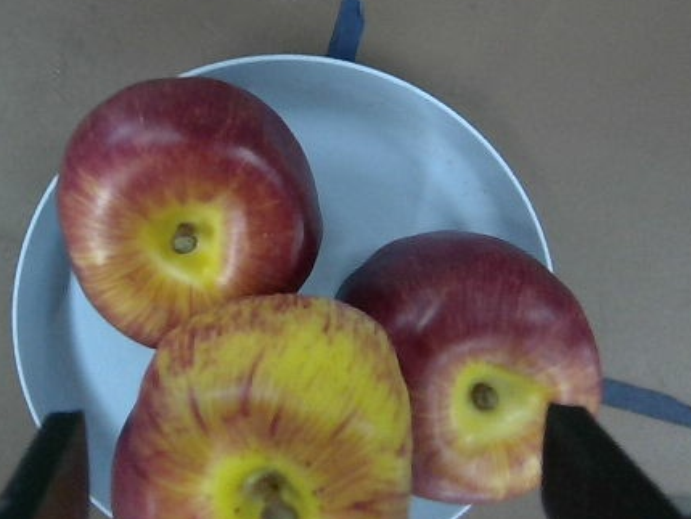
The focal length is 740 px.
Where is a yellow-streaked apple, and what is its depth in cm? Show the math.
Position in the image: (264, 433)
Edge pixels: (129, 417), (408, 417)
Apparent span = 408 - 129 = 279 px
True span ≈ 5.9 cm
Distance = focal length × true span / apparent span = 740 × 5.9 / 279 = 15.6 cm
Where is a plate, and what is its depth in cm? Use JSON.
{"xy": [400, 164], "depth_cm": 25.4}
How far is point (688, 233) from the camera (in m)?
0.26
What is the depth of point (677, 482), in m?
0.28
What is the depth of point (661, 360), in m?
0.27
